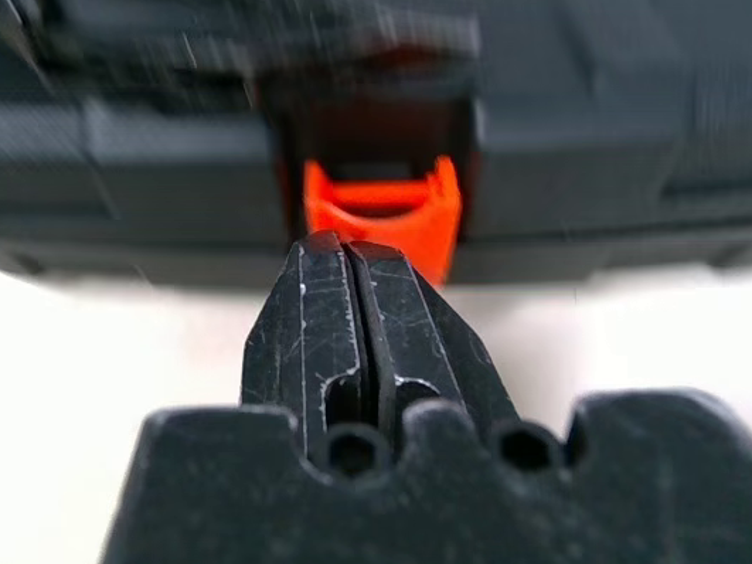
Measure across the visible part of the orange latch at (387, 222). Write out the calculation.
Actual span ≈ 3.2 cm
Edge pixels: (307, 226), (459, 219)
Apparent span = √((459 − 307)² + (226 − 219)²) = 152 px
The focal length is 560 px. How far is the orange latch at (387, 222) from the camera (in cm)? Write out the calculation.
Depth = focal length × actual span ÷ apparent span = 560 × 3.2 ÷ 152 = 11.8 cm
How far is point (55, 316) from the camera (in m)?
0.151
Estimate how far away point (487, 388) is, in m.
0.069
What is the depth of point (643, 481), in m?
0.051
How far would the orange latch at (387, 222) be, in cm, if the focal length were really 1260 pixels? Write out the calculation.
Depth = focal length × actual span ÷ apparent span = 1260 × 3.2 ÷ 152 = 26.5 cm
